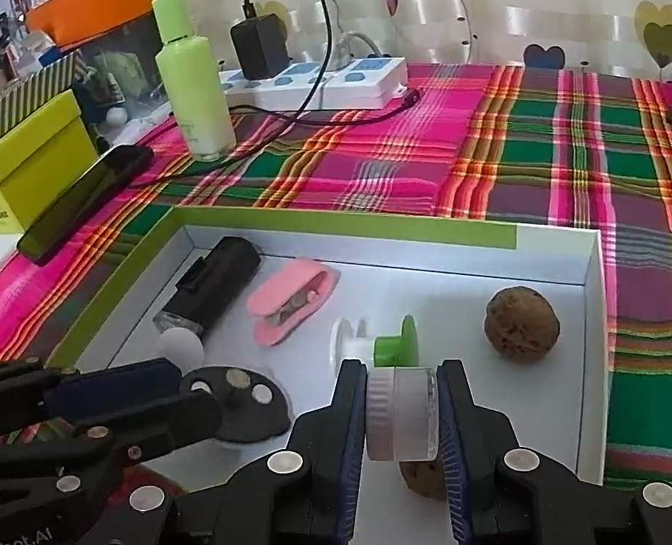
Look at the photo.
What's the depth to the spot at pixel 311,184? Round it. Don't use digits.
Answer: thirty-two centimetres
Estimate depth: the spot at pixel 588,336. Round it. Don't use digits.
Answer: seventeen centimetres
Would you say the spot at pixel 81,413 sits under 20 centimetres away from the camera? True or false?
Answer: true
From this vantage point, how far off is the spot at pixel 626,40? Round it. Don't use digits.
Answer: thirty-seven centimetres
Check the photo: how much farther is the spot at pixel 136,389 than the spot at pixel 52,507? Round it. Don't use digits.
Answer: nine centimetres
Camera-to-spot at pixel 580,327 range? Round it. Don't use digits.
Answer: eighteen centimetres
